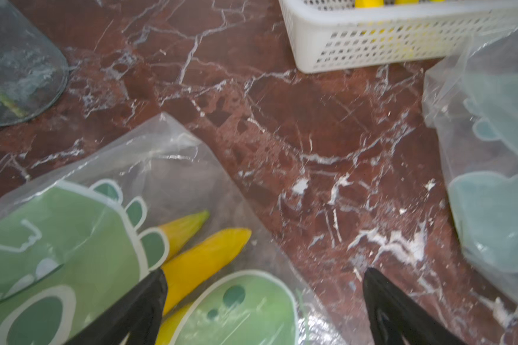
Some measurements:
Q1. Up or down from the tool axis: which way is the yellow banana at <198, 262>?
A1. It's down.

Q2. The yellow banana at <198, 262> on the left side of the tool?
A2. Yes

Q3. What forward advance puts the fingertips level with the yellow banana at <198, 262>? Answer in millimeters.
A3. Still 56 millimeters.

